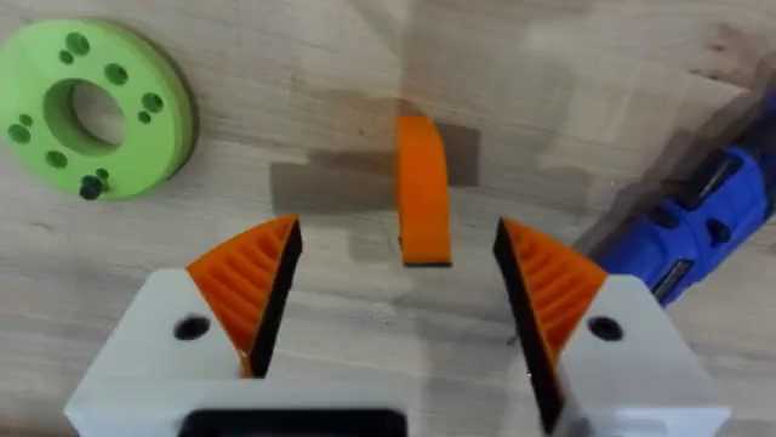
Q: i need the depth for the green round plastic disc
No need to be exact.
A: 21 cm
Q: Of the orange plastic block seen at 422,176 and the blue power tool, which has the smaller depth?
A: the orange plastic block
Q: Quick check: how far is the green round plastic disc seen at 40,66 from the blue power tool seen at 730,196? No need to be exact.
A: 36 cm
